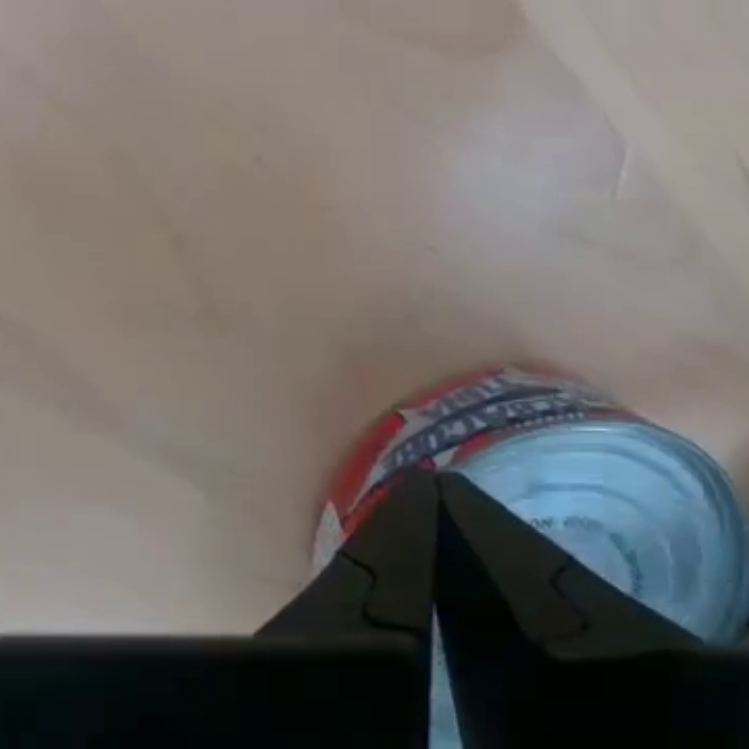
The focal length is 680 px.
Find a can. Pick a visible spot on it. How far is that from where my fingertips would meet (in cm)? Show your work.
Where the fingertips would meet: pixel (440, 493), depth ≈ 10.9 cm
Can: pixel (604, 479), depth ≈ 12.1 cm
Ahead = object depth - fingertip depth = 12.1 - 10.9 = 1.2 cm
Right of the fingertips ≈ 3.1 cm
Down from the fingertips ≈ 0.0 cm
Straight-line distance = √(ahead² + right² + down²) = √(1.2² + 3.1² + 0.0²) = 3.3 cm
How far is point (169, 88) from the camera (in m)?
0.102
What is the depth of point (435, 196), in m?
0.121
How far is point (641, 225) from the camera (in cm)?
13.6
